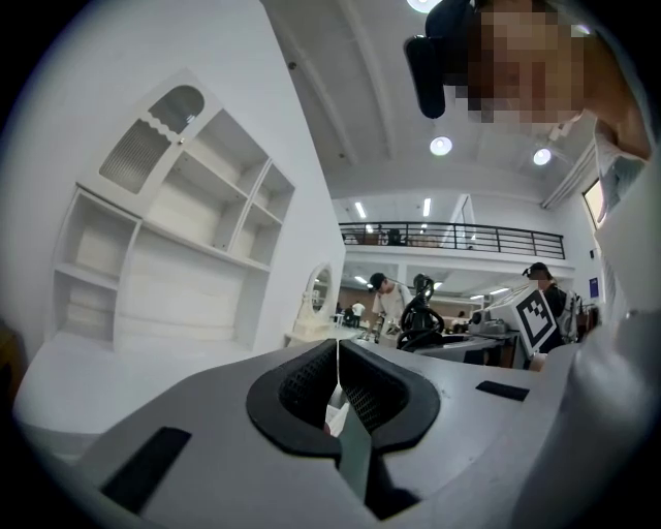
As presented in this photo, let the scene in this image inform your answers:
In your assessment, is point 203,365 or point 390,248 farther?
point 390,248

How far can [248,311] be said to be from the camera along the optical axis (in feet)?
2.986

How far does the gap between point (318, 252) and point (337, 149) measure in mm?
4460

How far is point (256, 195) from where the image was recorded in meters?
1.046

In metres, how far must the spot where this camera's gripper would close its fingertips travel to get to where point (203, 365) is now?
0.790

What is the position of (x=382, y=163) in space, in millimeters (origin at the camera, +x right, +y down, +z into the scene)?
(1648, -3396, 4642)

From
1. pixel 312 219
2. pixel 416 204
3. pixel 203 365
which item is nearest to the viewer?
pixel 203 365

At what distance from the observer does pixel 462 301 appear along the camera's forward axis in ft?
14.298

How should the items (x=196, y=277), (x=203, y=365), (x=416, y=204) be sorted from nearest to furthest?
(x=203, y=365) < (x=196, y=277) < (x=416, y=204)

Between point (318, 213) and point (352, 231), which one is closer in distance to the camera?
point (318, 213)

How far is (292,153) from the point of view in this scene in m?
1.317

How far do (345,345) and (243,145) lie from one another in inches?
44.59

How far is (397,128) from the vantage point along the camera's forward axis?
3376 millimetres

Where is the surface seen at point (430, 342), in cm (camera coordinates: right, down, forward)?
(11.4, 9.3, 15.7)

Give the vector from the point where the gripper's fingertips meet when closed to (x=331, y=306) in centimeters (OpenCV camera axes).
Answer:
(-4.9, 55.9, 210.2)

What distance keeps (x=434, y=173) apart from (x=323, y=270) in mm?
4849

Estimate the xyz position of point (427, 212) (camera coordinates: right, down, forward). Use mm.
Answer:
(3391, -1886, 5063)

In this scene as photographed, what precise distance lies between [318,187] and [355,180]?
3.826 meters

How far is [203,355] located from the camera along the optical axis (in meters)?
0.562

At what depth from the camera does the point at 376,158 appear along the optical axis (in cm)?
453.2

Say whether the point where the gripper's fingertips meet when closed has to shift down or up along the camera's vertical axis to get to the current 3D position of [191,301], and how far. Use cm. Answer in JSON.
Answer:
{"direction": "down", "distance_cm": 15.6}

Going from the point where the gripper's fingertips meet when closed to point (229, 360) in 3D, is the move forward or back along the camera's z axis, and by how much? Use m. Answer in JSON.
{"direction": "forward", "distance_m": 0.521}

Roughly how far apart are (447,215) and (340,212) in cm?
409.8

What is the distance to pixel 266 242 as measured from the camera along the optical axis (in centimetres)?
100.3

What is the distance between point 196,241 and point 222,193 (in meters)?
0.350

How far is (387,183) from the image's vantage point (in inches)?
180.28

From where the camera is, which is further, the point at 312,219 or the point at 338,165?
the point at 338,165
